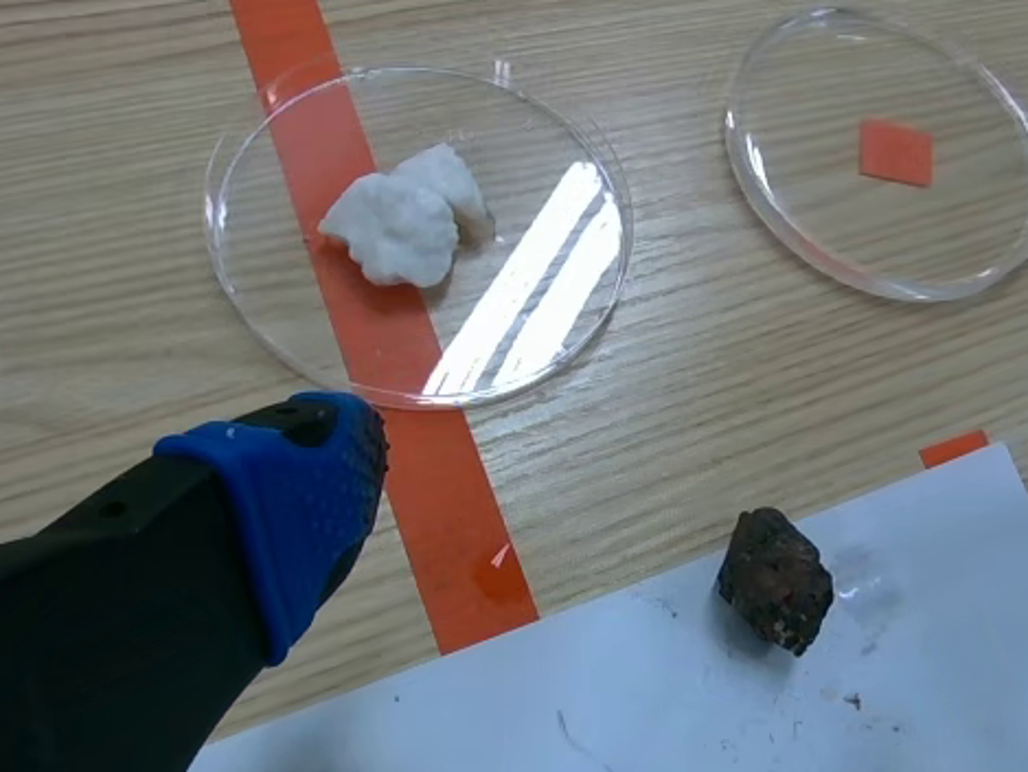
**Would it be wrong to say the dark brown mineral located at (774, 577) is in the left half of the picture?**
Yes

**If the image were cropped to keep only x >= width / 2, would the dark brown mineral be cut out?**
No

